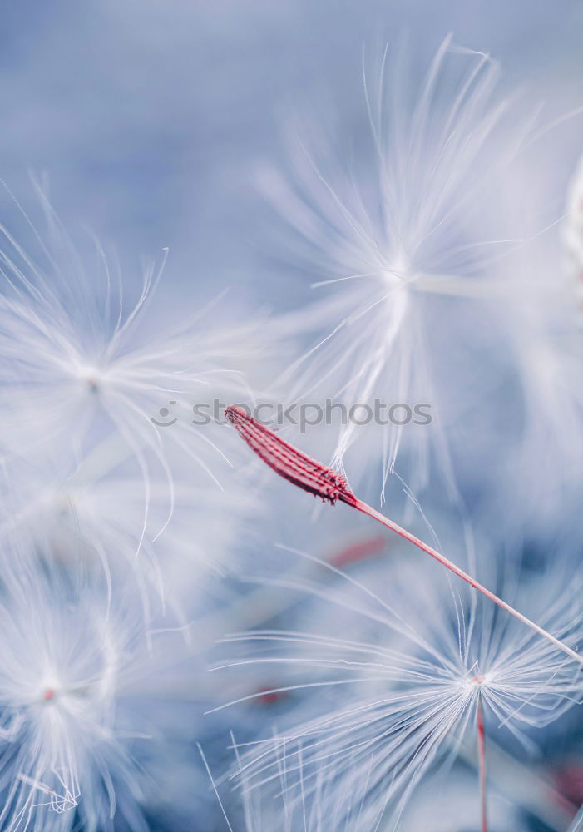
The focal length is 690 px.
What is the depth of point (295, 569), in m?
0.019
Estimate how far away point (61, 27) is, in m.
0.017
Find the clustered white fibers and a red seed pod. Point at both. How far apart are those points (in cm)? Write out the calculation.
Clustered white fibers: pixel (407, 255), depth ≈ 1.7 cm
Red seed pod: pixel (289, 459), depth ≈ 1.6 cm
Offset across the image ≈ 0.6 cm
Depth offset = 1.7 - 1.6 = 0.1 cm
Distance = √(offset across the image² + depth offset²) = √(0.6² + 0.1²) = 0.6 cm
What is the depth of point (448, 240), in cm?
1.7
